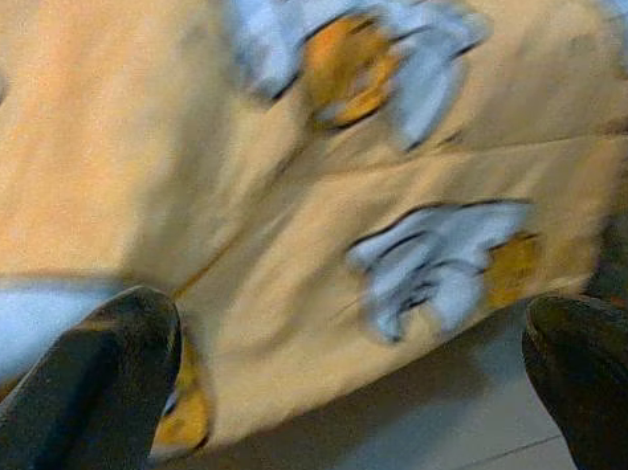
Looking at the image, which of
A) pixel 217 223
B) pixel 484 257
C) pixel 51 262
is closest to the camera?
pixel 51 262

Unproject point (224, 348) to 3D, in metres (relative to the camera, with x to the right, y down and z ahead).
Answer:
(-0.073, 0.093, 0.433)

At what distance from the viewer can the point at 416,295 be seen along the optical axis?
56.7cm

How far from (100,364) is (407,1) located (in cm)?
52.9

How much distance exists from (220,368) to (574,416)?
0.37 meters

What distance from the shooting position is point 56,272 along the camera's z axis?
0.30 meters

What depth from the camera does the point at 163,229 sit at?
34.5 centimetres

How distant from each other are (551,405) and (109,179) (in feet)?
0.99

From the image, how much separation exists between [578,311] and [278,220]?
1.285 ft

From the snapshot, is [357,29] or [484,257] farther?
[484,257]

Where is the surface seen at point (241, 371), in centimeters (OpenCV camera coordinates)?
(-6.0, 11.3, 43.9)

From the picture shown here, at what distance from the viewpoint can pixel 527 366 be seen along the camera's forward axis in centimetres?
10.4

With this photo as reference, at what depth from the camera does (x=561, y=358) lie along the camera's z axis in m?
0.09

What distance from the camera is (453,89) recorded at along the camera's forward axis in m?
0.56

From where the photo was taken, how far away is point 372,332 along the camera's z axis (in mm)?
529

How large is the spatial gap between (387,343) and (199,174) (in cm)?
26.5

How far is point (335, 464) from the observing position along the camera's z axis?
0.83m

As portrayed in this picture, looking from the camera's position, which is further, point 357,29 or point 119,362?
point 357,29

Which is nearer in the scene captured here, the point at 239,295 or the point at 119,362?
the point at 119,362

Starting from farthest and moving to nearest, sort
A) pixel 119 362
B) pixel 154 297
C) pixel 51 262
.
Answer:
1. pixel 51 262
2. pixel 154 297
3. pixel 119 362

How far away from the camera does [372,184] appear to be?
0.52 metres

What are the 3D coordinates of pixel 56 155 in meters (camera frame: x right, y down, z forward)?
(-0.166, -0.051, 0.347)

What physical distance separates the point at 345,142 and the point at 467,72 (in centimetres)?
16.8
